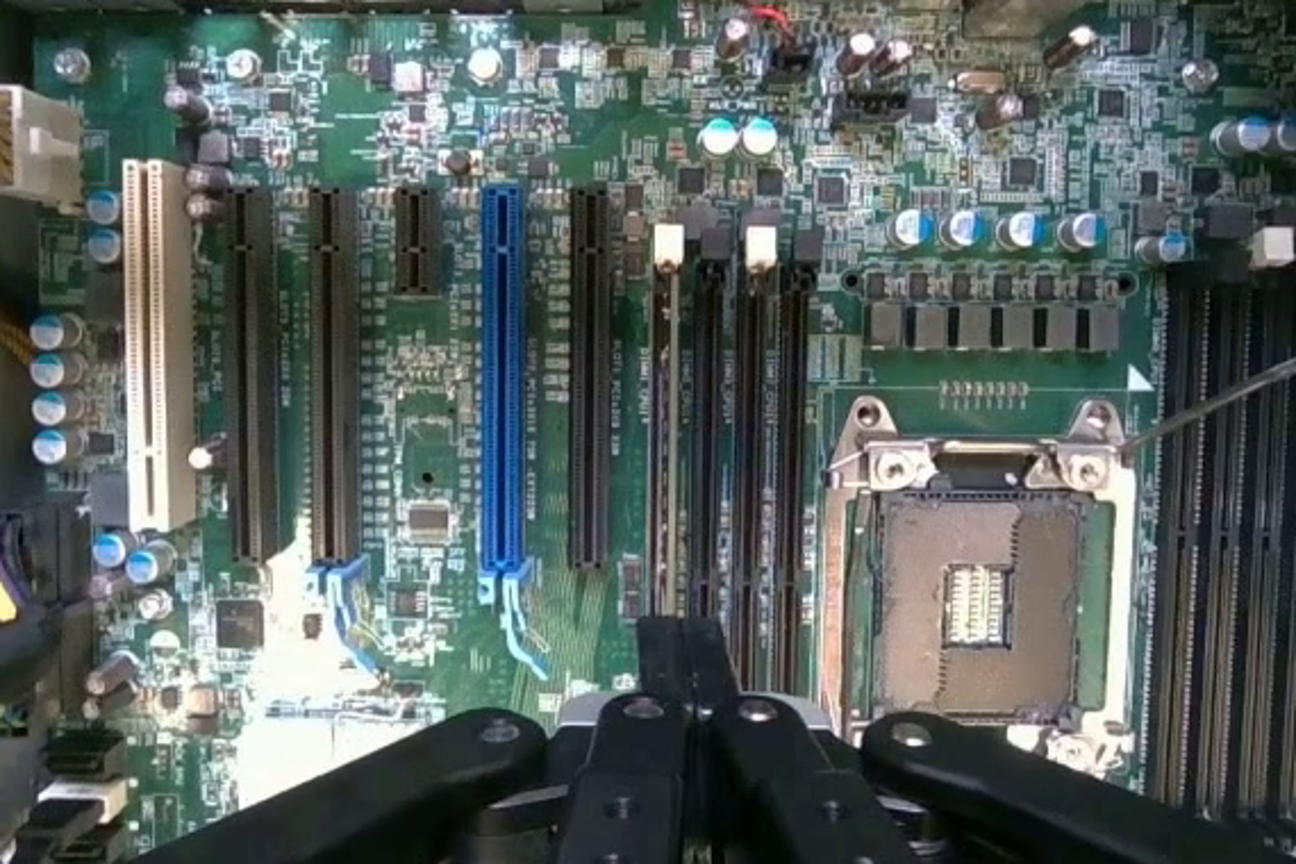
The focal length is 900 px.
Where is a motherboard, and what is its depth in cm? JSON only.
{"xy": [512, 335], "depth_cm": 20.9}
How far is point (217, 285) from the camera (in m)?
0.216
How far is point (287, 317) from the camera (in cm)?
21.8
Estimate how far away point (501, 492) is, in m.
0.213
